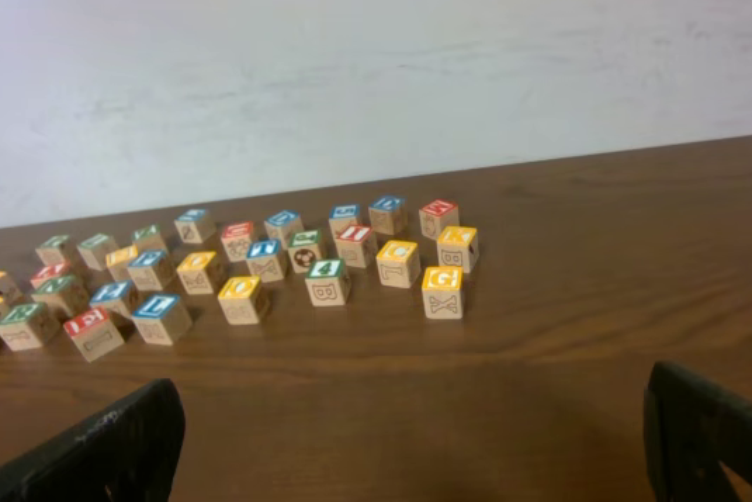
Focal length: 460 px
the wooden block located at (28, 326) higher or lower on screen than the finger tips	higher
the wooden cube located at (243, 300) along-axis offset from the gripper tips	10.1 inches
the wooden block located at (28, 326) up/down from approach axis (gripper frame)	down by 6.2 inches
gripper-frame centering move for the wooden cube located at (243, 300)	left by 5.3 inches and down by 5.0 inches
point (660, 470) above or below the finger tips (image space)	below
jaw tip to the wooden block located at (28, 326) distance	17.7 inches
